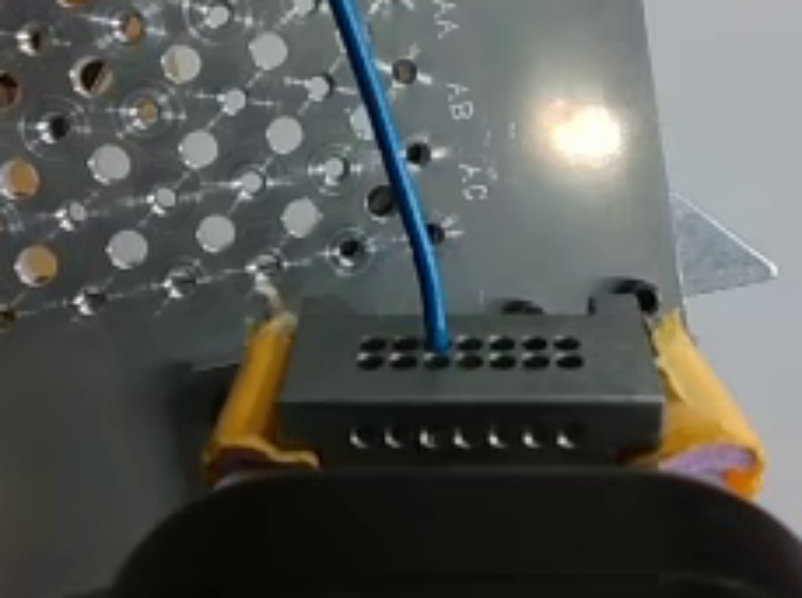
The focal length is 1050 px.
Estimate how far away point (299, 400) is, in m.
0.116
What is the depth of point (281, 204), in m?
0.249
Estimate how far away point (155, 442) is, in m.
0.249
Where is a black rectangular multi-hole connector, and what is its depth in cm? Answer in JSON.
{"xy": [537, 393], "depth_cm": 11.6}
